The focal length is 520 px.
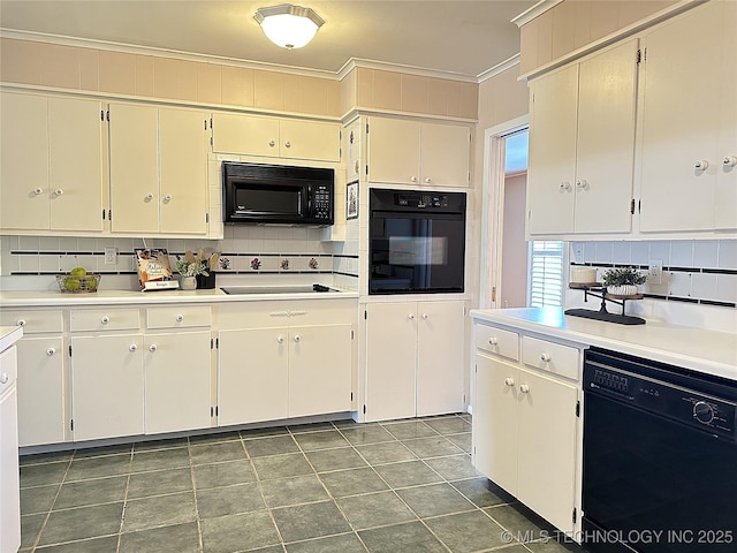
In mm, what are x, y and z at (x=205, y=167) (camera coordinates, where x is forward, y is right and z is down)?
(3469, -1091, -729)

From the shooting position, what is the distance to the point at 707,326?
2.11 m

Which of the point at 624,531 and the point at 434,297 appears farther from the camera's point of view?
the point at 434,297

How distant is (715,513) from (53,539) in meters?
2.45

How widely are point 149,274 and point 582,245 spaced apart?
8.81ft

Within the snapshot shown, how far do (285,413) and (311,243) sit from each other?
133cm

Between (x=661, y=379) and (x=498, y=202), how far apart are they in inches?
87.6

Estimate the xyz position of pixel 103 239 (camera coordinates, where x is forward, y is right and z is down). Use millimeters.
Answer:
(3539, -1813, -256)

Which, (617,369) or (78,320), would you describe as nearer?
(617,369)

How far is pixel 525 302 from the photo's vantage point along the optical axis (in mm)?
7270

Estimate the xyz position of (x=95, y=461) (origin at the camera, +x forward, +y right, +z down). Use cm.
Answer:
(296, -156, 106)

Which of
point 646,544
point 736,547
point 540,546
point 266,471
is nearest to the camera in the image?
point 736,547

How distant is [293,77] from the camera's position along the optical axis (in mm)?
3662

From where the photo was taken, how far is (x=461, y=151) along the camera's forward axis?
149 inches

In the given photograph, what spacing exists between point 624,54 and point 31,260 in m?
3.61

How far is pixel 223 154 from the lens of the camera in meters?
3.50

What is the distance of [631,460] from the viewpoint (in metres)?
1.81

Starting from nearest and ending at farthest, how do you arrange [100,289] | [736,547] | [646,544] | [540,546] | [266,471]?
[736,547] → [646,544] → [540,546] → [266,471] → [100,289]

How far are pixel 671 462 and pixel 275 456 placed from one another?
2.12 metres

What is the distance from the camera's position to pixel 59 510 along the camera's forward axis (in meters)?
2.40

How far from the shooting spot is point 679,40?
1.91 meters

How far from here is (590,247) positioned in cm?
272

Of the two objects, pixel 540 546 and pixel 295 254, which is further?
pixel 295 254
